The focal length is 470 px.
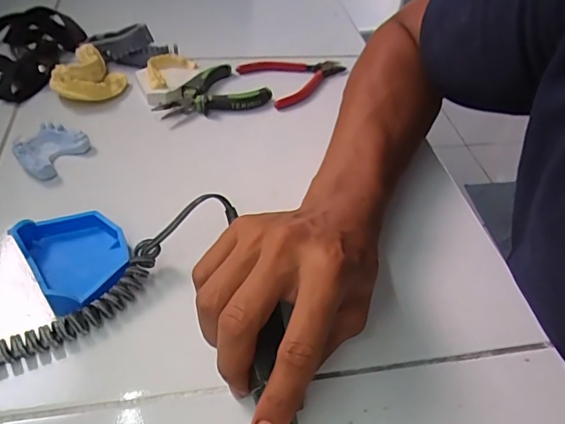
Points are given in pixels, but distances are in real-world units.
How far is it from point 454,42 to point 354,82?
0.297 feet

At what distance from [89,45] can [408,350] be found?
1.380 ft

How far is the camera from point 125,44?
0.494 m

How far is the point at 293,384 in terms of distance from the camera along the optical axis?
242mm

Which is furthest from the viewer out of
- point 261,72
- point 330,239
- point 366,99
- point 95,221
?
point 261,72

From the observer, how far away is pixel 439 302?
0.347 metres

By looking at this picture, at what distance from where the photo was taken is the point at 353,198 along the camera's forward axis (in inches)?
13.09

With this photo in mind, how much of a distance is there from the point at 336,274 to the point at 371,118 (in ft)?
0.574

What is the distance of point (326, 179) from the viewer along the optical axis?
0.355 metres

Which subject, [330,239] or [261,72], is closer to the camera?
[330,239]

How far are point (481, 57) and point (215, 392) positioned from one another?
0.297m

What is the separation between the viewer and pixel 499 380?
0.301m

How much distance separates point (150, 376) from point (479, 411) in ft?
0.655

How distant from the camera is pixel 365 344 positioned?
0.309 meters

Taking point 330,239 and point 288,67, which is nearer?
point 330,239

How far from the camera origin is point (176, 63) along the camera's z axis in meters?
0.498

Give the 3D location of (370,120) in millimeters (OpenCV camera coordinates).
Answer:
(71, -74, 381)

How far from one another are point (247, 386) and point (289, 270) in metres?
0.070

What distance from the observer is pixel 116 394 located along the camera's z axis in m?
0.276

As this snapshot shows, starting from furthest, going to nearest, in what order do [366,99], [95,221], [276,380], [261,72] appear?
[261,72] > [366,99] > [95,221] > [276,380]

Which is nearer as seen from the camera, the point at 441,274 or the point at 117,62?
the point at 441,274

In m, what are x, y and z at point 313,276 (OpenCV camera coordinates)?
(0.016, 0.035, 0.253)

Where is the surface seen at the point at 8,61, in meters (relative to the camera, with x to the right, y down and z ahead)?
(-0.283, -0.156, 0.488)
